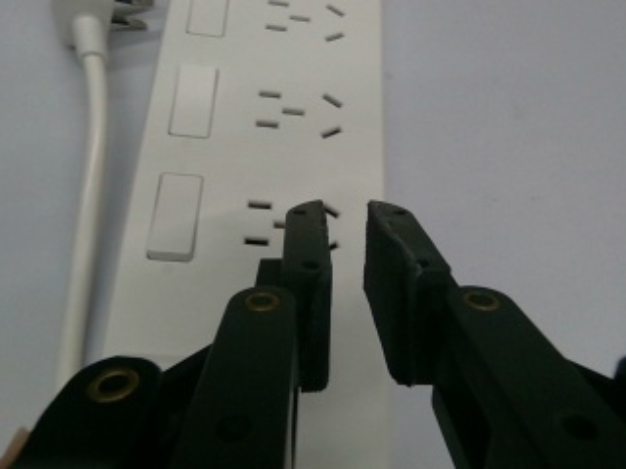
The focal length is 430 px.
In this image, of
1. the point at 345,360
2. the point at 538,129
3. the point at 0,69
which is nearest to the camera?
the point at 345,360

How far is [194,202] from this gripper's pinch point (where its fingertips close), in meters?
0.06

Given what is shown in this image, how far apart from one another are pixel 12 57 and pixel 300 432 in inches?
7.32

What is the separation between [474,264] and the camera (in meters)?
0.17

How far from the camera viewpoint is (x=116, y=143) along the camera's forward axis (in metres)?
0.17

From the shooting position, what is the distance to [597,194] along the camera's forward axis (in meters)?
0.19

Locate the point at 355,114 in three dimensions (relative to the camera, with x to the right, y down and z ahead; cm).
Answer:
(1.6, -4.6, 16.1)

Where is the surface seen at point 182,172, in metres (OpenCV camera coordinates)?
(-0.044, -0.021, 0.144)

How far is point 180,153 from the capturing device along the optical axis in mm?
146

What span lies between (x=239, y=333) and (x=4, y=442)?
11.9 centimetres

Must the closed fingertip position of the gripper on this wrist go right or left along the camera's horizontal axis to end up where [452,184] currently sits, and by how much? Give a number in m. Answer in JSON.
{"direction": "right", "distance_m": 0.050}

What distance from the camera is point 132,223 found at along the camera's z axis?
0.448 ft

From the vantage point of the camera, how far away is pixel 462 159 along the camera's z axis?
0.619 feet

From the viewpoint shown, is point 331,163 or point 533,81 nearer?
point 331,163

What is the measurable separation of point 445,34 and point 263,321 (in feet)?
0.65

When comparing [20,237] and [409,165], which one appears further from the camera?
[409,165]

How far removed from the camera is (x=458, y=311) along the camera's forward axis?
0.235 feet

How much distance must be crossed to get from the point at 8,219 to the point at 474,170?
18.7cm

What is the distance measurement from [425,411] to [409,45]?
165 millimetres

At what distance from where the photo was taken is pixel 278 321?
2.70 inches

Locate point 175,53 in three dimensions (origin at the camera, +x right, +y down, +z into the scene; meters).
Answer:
(-0.051, -0.068, 0.159)

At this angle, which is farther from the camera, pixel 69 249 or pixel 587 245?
pixel 587 245

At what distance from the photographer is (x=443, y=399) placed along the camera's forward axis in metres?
0.08

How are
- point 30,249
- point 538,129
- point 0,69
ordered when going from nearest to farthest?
point 30,249 → point 0,69 → point 538,129

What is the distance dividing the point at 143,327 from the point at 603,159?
0.21 m

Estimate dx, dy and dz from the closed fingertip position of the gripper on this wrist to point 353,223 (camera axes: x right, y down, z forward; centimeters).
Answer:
(0.3, -0.6, 3.5)

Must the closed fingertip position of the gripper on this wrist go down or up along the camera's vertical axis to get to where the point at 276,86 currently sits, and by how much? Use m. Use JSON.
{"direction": "up", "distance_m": 0.058}
